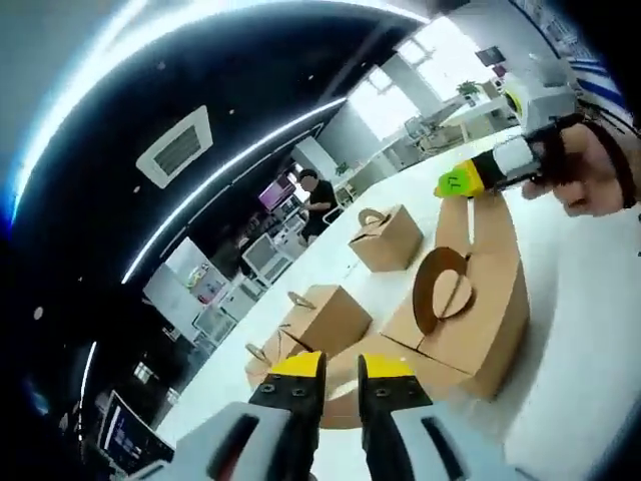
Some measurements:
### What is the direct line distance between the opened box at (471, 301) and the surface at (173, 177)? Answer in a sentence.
As the crow flies, the opened box at (471, 301) to the surface at (173, 177) is 310.6 cm.

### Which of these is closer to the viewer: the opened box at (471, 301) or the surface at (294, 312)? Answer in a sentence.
When the opened box at (471, 301) and the surface at (294, 312) are compared by distance to the camera, the closer is the opened box at (471, 301).

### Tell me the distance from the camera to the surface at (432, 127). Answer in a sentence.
The surface at (432, 127) has a depth from the camera of 351.7 cm.

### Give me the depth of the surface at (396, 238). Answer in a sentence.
Looking through the camera, the surface at (396, 238) is about 35.5 cm away.

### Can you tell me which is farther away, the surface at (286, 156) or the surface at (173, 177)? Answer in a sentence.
Between the surface at (286, 156) and the surface at (173, 177), the object deeper in the scene is the surface at (286, 156).

